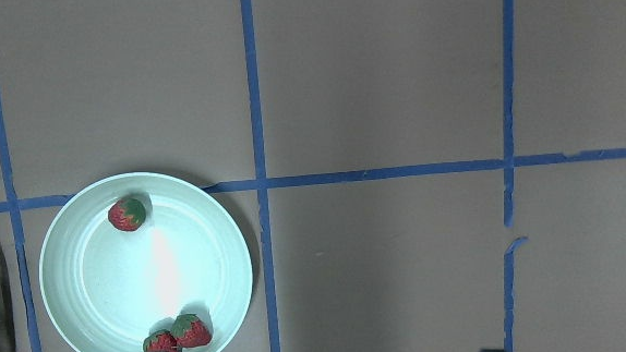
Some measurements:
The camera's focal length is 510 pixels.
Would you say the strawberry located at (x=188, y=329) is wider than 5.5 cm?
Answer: no
